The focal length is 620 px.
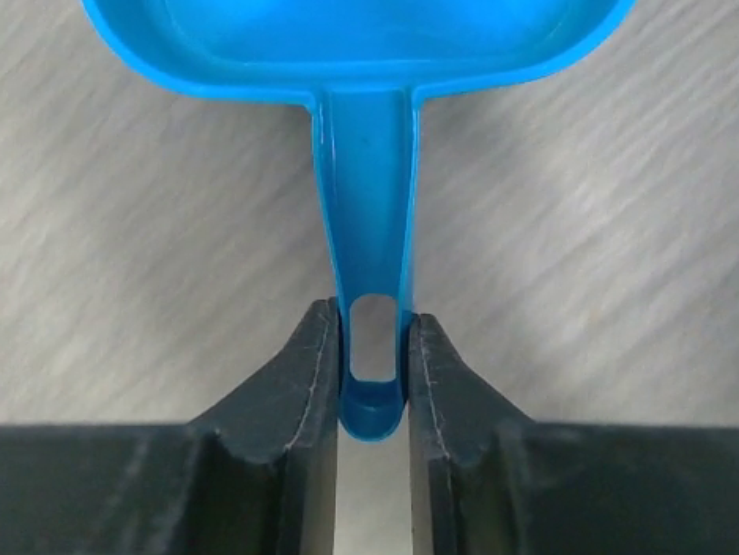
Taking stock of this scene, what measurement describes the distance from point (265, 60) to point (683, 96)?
10.3cm

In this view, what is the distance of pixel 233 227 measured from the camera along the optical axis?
16.0 cm

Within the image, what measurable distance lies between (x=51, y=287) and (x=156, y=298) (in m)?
0.028

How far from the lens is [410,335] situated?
0.406 feet

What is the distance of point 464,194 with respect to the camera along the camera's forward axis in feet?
0.512

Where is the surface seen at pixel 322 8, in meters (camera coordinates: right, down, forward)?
(-0.009, -0.054, 0.121)

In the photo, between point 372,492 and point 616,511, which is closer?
point 616,511

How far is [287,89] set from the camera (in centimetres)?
11.3

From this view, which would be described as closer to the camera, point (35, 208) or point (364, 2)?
point (364, 2)

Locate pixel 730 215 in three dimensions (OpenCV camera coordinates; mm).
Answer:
(92, -16, 154)

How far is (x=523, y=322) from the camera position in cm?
16.1

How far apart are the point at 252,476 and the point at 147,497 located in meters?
0.012

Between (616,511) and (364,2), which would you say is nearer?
(616,511)

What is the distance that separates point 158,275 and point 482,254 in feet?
0.278

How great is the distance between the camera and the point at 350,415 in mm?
142

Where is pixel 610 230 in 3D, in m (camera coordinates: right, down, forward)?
(0.062, -0.012, 0.156)

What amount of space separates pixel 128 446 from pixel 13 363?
0.159 meters

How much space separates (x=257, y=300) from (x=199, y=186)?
0.033m

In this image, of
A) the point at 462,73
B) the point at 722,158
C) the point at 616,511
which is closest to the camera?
the point at 616,511

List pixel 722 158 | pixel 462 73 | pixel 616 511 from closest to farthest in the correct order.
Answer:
pixel 616 511, pixel 462 73, pixel 722 158

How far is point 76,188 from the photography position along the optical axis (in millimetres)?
161

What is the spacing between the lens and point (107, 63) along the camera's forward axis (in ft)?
0.509

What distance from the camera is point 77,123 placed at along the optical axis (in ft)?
0.518
